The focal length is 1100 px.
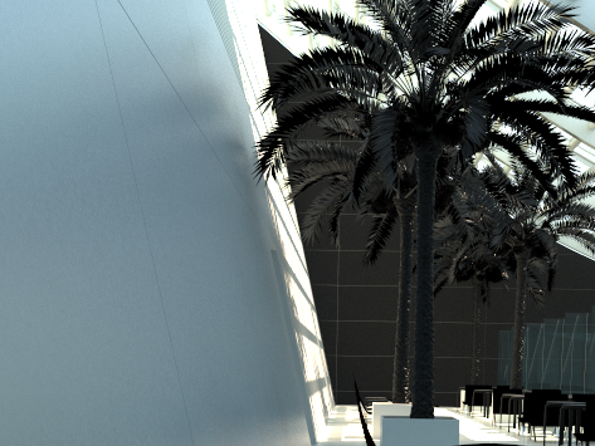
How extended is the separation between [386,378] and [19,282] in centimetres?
3647

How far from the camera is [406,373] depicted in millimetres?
20311

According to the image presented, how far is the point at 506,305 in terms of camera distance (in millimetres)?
39054

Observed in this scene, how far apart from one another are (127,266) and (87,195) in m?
0.54

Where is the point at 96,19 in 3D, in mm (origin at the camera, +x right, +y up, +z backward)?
(-923, 900, -5492)

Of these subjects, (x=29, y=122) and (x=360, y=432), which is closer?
(x=29, y=122)

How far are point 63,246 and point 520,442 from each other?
16882mm

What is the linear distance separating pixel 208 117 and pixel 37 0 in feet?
21.1

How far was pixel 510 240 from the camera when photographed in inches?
1102

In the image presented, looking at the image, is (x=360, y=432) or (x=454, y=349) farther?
(x=454, y=349)

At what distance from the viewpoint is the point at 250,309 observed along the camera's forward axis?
10.7 metres

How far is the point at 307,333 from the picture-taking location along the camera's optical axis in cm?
2533

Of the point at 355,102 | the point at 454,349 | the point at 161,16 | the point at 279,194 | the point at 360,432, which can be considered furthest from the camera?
the point at 454,349

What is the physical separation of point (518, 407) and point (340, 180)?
7.01 meters

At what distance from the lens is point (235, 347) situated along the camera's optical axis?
8435mm

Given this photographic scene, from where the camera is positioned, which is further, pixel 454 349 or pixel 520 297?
pixel 454 349

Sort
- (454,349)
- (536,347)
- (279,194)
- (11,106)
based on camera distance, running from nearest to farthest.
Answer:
1. (11,106)
2. (279,194)
3. (536,347)
4. (454,349)

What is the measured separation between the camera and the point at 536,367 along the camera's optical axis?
1207 inches

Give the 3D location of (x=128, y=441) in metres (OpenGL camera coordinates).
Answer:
(-0.61, -0.77, -3.89)

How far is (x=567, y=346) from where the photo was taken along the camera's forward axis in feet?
82.4

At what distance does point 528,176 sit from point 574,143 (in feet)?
7.77

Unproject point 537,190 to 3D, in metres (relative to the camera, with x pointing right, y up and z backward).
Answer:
(5.79, 0.76, -27.29)

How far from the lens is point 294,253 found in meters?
28.6
